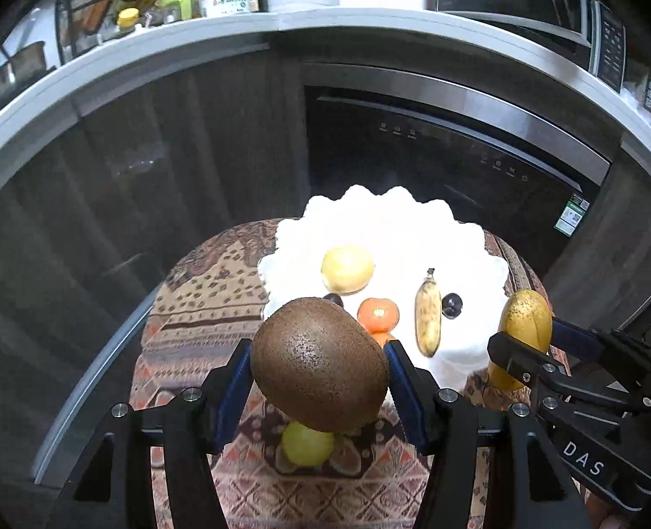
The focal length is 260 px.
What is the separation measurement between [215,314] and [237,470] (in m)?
0.187

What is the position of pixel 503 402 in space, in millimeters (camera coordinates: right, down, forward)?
(202, 152, 215)

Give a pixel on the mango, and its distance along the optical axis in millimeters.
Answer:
[526,329], 112 millimeters

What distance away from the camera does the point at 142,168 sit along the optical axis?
0.287 metres

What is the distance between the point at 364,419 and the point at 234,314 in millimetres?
249

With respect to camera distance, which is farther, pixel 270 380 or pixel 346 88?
pixel 346 88

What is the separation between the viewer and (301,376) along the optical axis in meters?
0.084

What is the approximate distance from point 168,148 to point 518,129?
21.12 inches

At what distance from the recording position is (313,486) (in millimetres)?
177

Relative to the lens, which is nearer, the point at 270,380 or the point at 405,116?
the point at 270,380

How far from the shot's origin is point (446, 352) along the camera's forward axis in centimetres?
25.6

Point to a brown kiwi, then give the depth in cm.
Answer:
(319, 365), 8.4 cm

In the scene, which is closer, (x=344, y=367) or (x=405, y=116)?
(x=344, y=367)

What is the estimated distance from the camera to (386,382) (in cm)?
9.2

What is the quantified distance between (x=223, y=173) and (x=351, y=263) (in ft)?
1.006

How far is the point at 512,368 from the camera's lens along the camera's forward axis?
10.1 centimetres

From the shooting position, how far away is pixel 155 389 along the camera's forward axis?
230 mm

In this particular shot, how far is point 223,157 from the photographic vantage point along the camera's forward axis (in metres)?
0.414

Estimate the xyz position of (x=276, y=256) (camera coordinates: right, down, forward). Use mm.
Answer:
(-54, -9, 284)

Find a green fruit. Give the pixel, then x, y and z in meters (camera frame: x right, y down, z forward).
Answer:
[308, 444], at (-0.013, 0.147, 0.178)

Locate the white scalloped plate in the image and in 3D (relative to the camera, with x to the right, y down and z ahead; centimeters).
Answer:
(472, 252), at (19.0, -1.7, 30.0)
